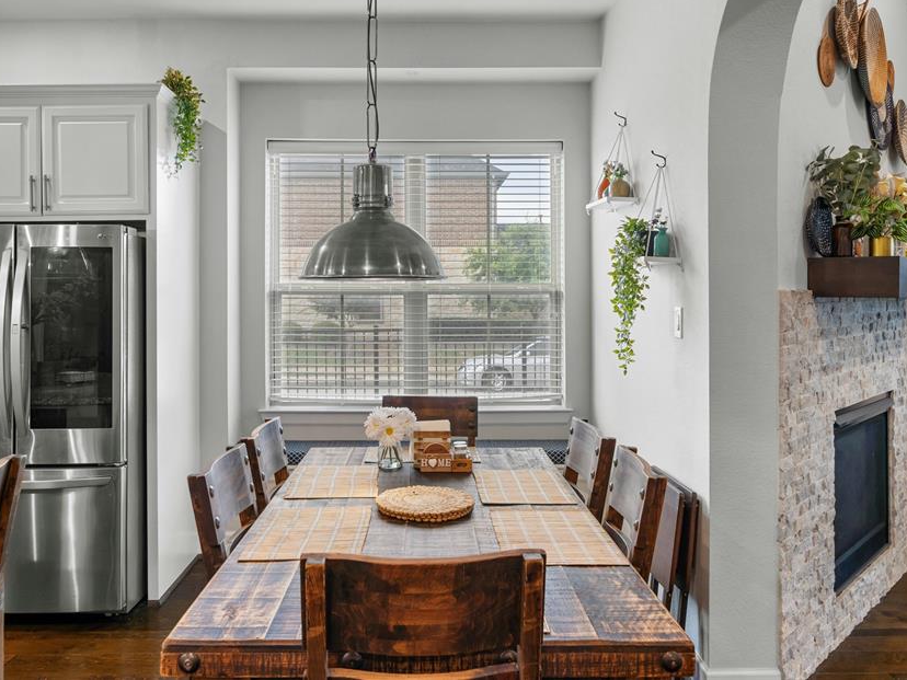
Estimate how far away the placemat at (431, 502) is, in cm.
232.3
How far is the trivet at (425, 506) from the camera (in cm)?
232.3
